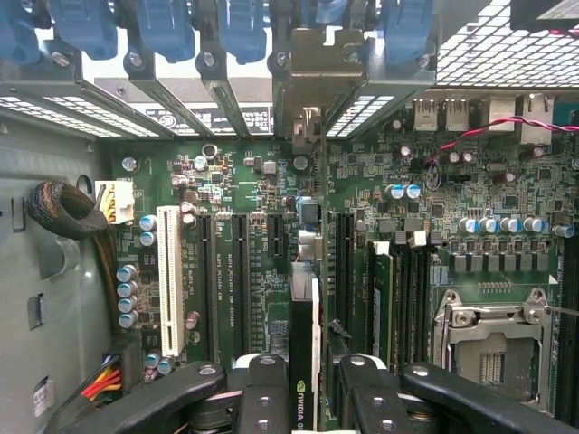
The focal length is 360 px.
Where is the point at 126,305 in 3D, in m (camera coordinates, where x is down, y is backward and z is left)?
(0.049, -0.208, 0.096)

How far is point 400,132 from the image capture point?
20.7 centimetres

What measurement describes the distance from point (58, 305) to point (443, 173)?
0.219 m

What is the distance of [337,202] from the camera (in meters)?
0.214

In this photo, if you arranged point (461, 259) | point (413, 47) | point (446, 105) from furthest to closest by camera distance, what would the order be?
point (461, 259)
point (446, 105)
point (413, 47)

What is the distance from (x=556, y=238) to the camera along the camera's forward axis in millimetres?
220

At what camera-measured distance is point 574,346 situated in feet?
0.737

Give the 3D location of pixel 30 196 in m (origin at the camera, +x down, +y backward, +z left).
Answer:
(-0.010, -0.147, 0.108)

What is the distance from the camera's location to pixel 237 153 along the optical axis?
210 millimetres

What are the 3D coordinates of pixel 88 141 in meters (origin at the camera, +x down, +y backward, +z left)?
(-0.044, -0.193, 0.110)

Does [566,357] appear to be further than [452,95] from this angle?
Yes

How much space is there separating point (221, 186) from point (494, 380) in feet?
0.688

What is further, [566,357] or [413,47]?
[566,357]

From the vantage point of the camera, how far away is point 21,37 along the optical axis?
8.9 cm

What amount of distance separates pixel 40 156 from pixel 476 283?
9.63 inches

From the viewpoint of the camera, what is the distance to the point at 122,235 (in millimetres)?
209

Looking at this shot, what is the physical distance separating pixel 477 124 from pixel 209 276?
0.580 ft

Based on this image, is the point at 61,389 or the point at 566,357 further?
the point at 566,357

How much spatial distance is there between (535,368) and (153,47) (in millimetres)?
273

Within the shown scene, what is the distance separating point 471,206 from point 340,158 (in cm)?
8.6

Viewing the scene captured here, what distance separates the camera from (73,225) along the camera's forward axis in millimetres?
151

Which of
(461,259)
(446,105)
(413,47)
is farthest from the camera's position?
(461,259)

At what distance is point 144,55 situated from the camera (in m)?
0.097
